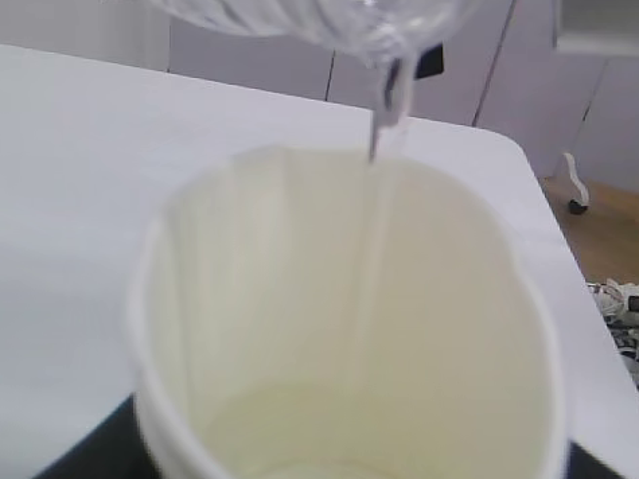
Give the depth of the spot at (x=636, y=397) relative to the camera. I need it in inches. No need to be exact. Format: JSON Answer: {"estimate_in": 11}
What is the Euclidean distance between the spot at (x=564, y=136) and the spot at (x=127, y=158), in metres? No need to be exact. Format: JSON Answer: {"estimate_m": 1.80}
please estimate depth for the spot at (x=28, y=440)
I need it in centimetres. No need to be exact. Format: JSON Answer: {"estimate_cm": 22}
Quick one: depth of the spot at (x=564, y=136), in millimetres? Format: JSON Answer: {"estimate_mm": 1965}
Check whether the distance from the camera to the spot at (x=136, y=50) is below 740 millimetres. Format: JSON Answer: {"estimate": false}
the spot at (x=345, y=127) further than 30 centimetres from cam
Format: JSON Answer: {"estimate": true}
